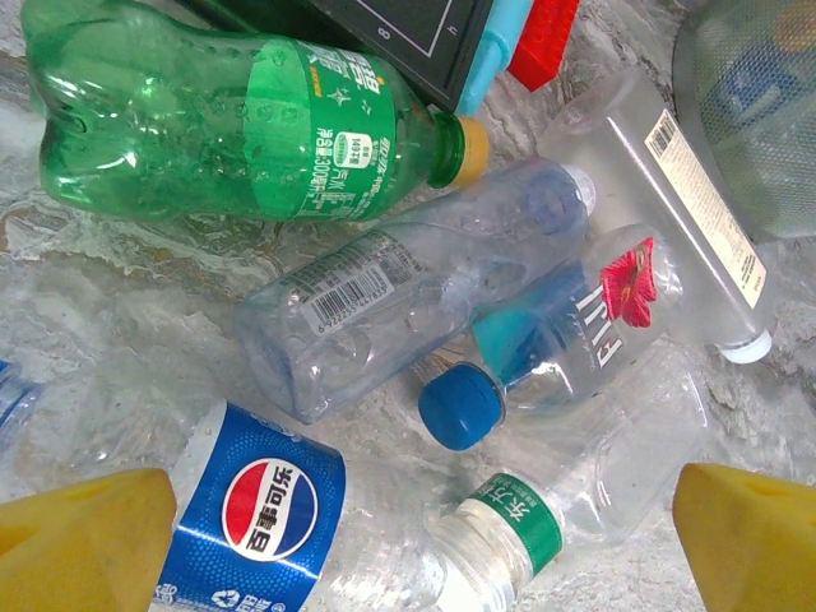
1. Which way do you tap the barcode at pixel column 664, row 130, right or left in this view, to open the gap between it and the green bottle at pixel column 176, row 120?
Right
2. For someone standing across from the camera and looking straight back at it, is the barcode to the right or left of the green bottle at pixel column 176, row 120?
Left
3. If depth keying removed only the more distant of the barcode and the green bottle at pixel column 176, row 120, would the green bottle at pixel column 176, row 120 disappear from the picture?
No
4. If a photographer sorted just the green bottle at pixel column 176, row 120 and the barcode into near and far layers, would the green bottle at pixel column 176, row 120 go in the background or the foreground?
The foreground
